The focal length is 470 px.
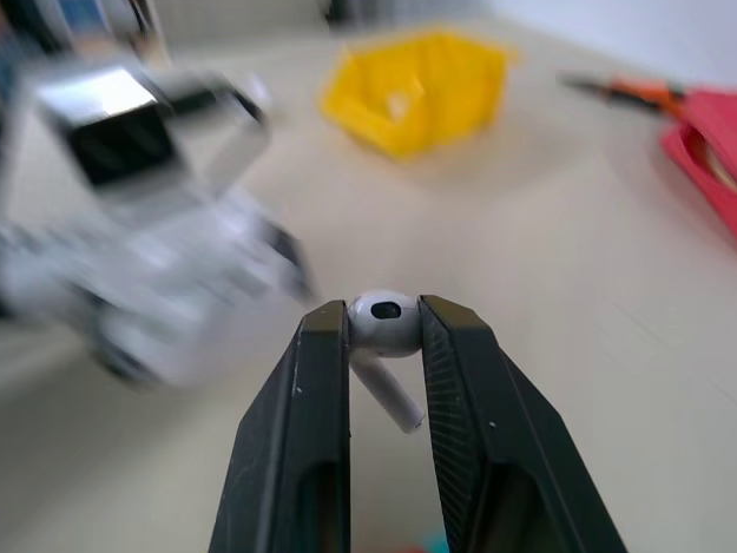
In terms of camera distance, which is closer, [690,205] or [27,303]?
[27,303]

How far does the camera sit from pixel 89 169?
0.192 metres

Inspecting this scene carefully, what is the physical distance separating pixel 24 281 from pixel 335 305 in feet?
0.774

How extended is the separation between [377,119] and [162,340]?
14.25 inches

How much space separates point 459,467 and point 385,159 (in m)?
0.437

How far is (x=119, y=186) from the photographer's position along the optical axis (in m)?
0.204

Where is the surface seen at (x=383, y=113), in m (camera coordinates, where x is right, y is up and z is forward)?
(0.018, 0.198, 0.562)

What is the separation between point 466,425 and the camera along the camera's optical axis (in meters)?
0.064

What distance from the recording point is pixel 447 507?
0.072 meters

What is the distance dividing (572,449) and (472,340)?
2.1 cm

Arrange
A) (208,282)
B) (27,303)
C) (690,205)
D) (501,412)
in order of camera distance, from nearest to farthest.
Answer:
(501,412)
(208,282)
(27,303)
(690,205)

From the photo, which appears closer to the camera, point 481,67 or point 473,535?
point 473,535

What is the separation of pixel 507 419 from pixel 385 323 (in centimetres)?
3.9

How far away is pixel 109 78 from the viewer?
0.192 metres

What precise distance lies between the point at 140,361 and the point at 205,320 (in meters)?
0.023

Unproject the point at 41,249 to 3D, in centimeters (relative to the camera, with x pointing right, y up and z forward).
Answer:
(-18.2, 1.5, 25.3)

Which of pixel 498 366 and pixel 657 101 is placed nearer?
pixel 498 366

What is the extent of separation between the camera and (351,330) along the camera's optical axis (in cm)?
9.7

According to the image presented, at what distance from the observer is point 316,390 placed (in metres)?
0.066

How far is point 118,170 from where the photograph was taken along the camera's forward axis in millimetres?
199

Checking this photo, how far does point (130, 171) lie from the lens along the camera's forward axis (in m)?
0.203

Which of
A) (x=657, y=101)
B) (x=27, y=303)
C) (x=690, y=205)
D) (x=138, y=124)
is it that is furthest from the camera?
(x=657, y=101)

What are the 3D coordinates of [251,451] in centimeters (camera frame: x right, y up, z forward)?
(-1.5, -2.3, 6.1)
